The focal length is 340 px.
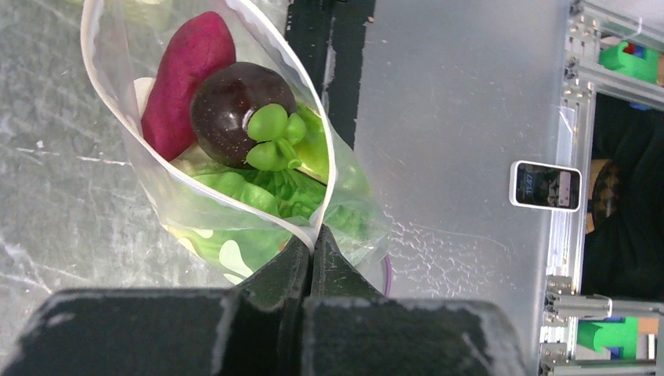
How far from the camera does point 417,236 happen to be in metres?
0.52

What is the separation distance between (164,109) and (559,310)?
66.8 centimetres

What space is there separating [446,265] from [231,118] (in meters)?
0.45

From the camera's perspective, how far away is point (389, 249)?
50.2cm

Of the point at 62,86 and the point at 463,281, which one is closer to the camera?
the point at 62,86

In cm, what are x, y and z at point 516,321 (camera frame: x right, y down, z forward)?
(31.7, 22.5, 57.3)

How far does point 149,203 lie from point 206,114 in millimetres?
279

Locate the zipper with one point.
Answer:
(312,87)

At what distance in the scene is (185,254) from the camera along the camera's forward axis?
0.42 metres

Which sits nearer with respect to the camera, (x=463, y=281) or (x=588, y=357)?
(x=463, y=281)

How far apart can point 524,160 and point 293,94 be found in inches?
20.13

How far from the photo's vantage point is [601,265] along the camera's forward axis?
30.35 inches

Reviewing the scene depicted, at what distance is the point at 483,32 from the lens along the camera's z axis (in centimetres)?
56.1

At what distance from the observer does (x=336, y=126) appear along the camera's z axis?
0.48 meters

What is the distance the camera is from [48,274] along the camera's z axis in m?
0.38

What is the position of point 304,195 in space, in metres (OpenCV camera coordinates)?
(-0.015, 0.003, 0.192)

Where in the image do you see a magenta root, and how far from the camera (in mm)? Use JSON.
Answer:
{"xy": [183, 79], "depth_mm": 204}

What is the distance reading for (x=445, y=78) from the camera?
0.54 metres

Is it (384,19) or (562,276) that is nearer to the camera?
(384,19)
